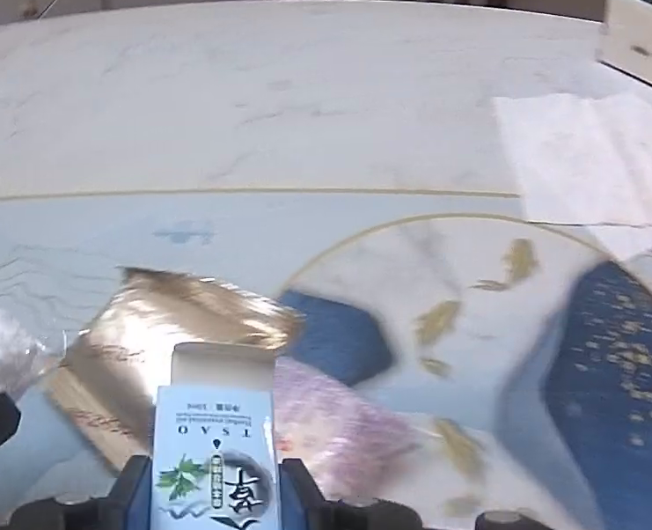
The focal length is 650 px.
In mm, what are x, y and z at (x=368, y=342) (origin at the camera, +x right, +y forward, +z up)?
(21, 323, -38)

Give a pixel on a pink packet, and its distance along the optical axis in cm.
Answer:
(339,431), 23.8 cm

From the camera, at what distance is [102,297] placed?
0.346 m

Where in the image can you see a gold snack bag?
(172, 343)

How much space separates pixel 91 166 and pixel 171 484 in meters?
0.349

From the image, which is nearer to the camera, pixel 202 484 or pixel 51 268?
pixel 202 484

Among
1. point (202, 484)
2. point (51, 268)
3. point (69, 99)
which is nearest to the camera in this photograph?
point (202, 484)

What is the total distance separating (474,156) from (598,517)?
254 millimetres

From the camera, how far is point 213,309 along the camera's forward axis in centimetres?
27.9

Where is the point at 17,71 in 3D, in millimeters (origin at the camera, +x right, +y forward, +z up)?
(-282, 549, 188)

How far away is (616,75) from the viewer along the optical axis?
0.526 m

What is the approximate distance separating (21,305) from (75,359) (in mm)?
94

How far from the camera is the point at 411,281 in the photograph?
1.157ft

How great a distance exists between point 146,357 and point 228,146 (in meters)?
0.216

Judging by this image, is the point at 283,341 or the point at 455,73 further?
the point at 455,73

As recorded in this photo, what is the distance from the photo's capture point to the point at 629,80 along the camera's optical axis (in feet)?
1.705

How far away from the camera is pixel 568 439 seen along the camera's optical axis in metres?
0.282

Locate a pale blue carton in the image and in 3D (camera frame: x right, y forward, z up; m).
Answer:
(216, 524), at (-0.022, 0.126, -0.053)

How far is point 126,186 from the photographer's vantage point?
0.415m

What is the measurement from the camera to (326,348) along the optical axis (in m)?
0.320
